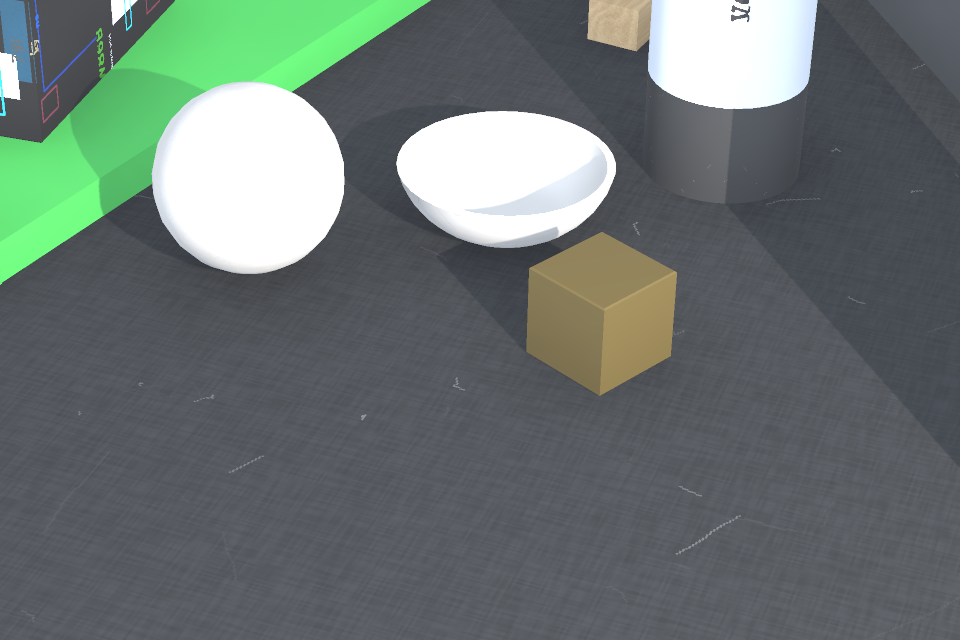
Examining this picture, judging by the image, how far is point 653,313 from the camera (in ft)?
2.483

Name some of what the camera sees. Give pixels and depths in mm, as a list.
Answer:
- bowl (506, 176): 863 mm
- block (600, 312): 738 mm

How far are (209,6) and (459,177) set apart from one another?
0.529 ft

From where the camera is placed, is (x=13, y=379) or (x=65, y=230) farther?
(x=65, y=230)

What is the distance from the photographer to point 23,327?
0.784 metres

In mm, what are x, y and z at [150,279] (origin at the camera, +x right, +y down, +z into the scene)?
(-116, -14, 810)

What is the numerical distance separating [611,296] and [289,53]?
23.6 cm

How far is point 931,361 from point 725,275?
83 millimetres

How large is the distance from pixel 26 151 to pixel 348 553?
0.247m

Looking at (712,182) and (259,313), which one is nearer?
(259,313)

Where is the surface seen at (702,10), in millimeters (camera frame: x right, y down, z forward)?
(79, -110, 820)

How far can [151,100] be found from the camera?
88.7 cm

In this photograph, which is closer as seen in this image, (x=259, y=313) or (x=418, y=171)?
(x=259, y=313)

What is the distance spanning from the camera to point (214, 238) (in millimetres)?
780

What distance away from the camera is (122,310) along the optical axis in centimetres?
79.4

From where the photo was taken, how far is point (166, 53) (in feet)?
3.016

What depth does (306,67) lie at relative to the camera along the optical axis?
932 millimetres

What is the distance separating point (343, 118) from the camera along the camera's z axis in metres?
0.910
